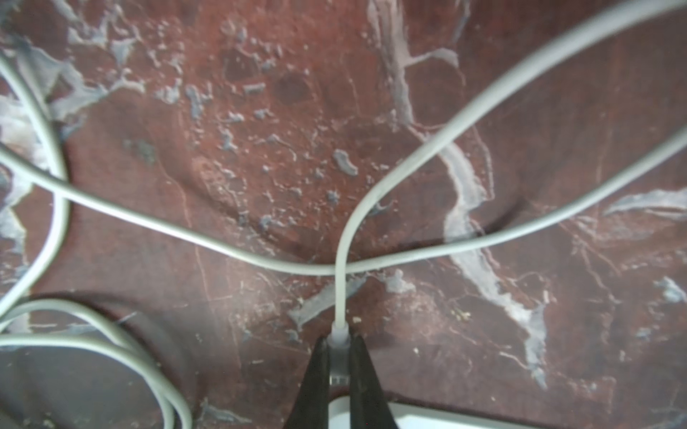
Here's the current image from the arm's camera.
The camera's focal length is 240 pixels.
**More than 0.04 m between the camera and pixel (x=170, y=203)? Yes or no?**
Yes.

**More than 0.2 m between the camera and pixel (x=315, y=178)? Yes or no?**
No.

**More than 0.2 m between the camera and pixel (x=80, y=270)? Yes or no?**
No.

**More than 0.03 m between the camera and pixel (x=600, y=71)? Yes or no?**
Yes.

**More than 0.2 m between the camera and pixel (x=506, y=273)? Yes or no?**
No.

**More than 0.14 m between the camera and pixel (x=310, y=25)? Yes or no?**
No.

